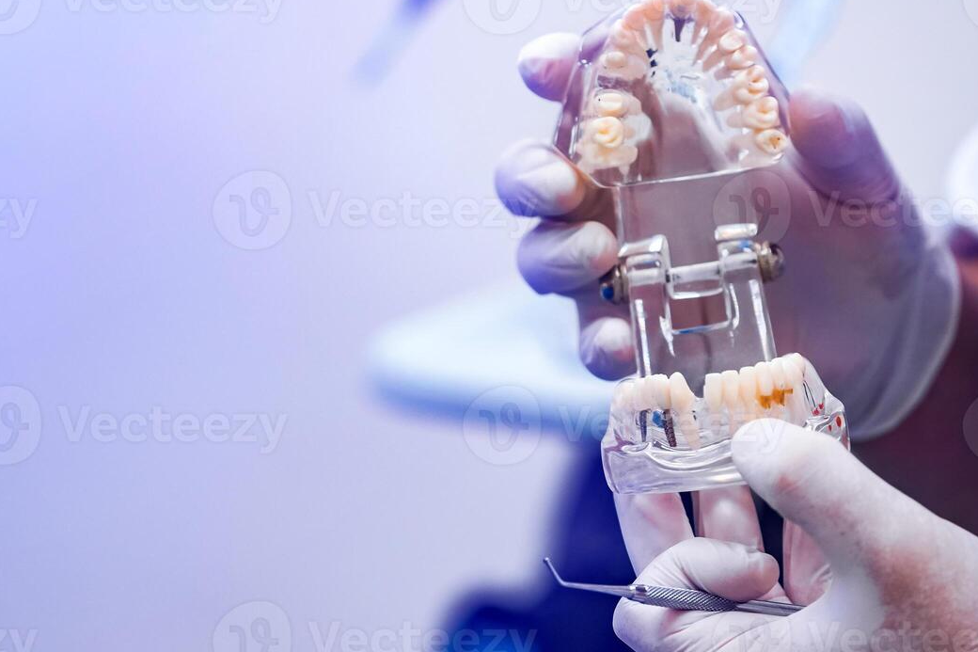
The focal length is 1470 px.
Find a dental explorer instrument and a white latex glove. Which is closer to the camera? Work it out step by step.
Dental explorer instrument: pixel (679, 596), depth ~ 35.8 cm
White latex glove: pixel (828, 245), depth ~ 47.4 cm
Comparison: 35.8 < 47.4
Answer: dental explorer instrument
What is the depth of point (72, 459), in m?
0.47
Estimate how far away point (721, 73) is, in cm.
39.9
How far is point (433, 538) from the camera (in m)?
0.51
